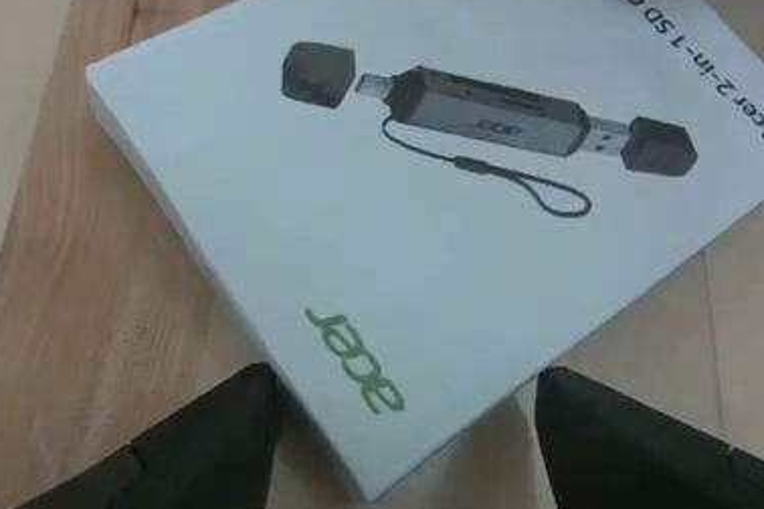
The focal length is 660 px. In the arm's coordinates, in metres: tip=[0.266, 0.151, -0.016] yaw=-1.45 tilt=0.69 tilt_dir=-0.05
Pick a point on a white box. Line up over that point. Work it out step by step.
White box: pixel (336, 229)
Spot straight below the gripper: (409, 385)
Gap right in the picture ≈ -0.013 m
Gap up in the picture ≈ 0.026 m
Picture right, in the arm's axes = (cos(yaw), sin(yaw)) = (cos(-1.45), sin(-1.45)) = (0.121, -0.993)
Picture up, in the arm's axes = (-sin(yaw), cos(yaw)) = (0.993, 0.121)
Move = gap right × picture right + gap up × picture up = -0.013 × (0.121, -0.993) + 0.026 × (0.993, 0.121) = (0.024, 0.016) m
New position = tip + move = (0.266, 0.151) + (0.024, 0.016) = (0.290, 0.167) m
Distance to move = √(0.024² + 0.016²) = 0.029 m
Lined up to begin with (within 0.02 m)? 0.029 ≥ 0.02, so no
